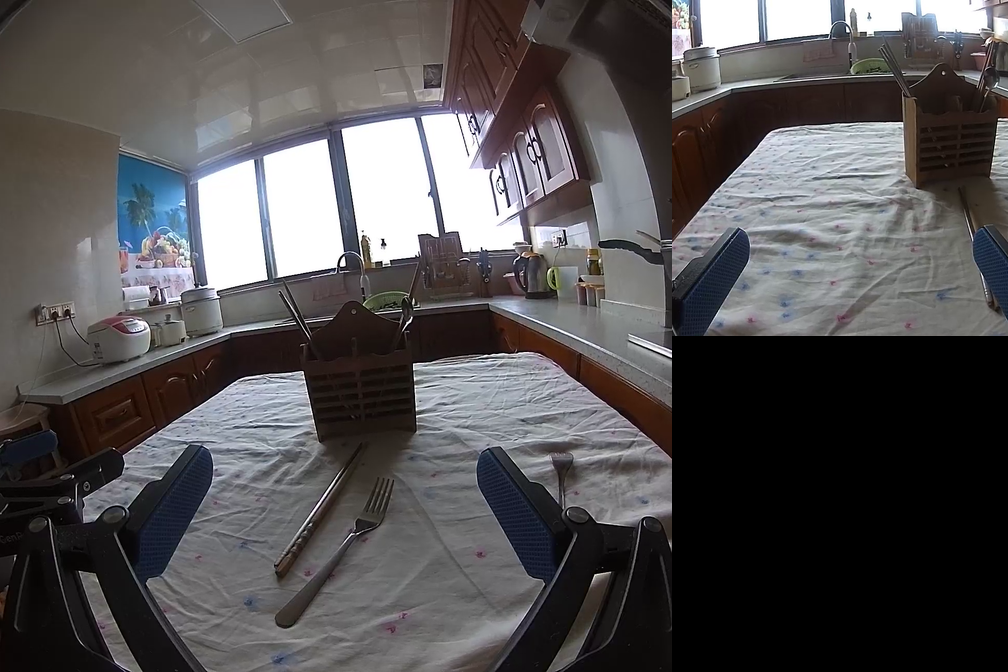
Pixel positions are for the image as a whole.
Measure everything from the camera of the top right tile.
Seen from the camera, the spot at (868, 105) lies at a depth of 1.54 metres.
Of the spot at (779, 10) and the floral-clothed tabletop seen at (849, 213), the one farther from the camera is the spot at (779, 10).
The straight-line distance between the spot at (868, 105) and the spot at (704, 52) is 1.15 metres.
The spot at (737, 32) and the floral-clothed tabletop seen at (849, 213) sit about 2.35 metres from each other.
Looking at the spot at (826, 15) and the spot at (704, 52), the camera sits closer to the spot at (704, 52).
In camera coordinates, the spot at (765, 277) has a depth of 0.26 metres.
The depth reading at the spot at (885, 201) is 0.38 metres.
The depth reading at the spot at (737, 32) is 2.11 metres.
